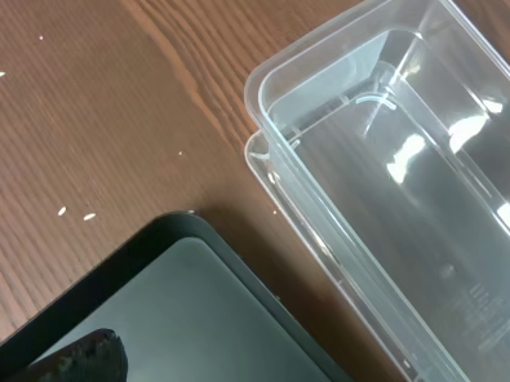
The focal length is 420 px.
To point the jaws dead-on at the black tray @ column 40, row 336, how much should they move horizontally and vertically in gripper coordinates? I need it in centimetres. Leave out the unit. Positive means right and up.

-16.8, -11.2

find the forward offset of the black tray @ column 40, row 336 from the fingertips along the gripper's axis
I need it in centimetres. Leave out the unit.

11.9

